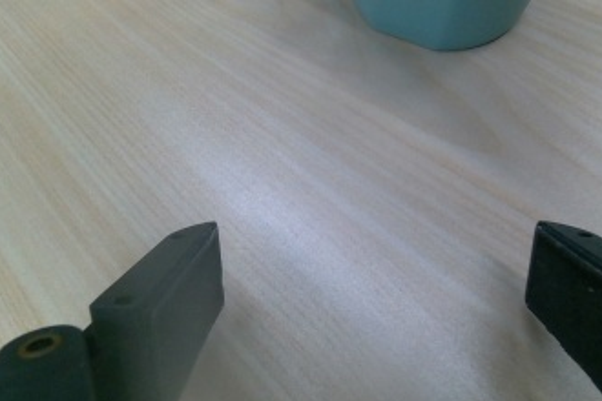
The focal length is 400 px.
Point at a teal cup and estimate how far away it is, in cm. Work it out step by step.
Pixel: (446, 24)
Edges: (373, 25), (511, 25)
Apparent size = 511 - 373 = 138 px
Real size: about 5.2 cm
Depth = focal length * real size / apparent size = 400 * 5.2 / 138 = 15.1 cm
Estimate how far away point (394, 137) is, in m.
0.14
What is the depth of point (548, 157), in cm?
12.9
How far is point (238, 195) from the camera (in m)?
0.13
